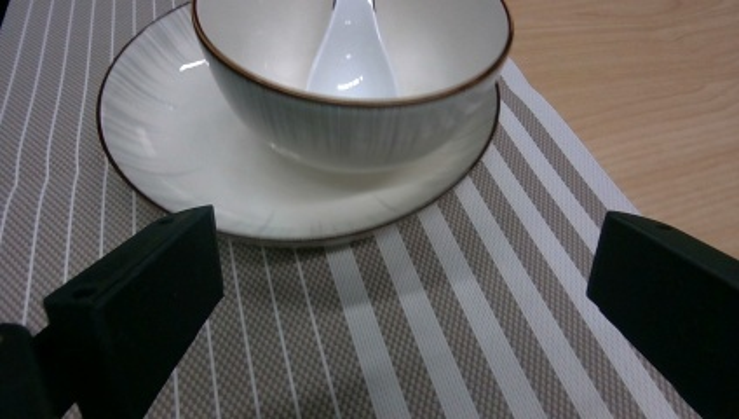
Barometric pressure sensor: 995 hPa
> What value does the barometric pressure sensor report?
995 hPa
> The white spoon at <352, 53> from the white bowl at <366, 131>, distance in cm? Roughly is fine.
7
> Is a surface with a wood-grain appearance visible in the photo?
Yes, it is visible.
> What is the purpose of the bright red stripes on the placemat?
The stripes are white, not red.
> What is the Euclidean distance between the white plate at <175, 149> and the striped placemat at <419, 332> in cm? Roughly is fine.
14
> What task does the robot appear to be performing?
The robot appears to be handling or arranging tableware.
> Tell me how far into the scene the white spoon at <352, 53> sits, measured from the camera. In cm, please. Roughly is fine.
17
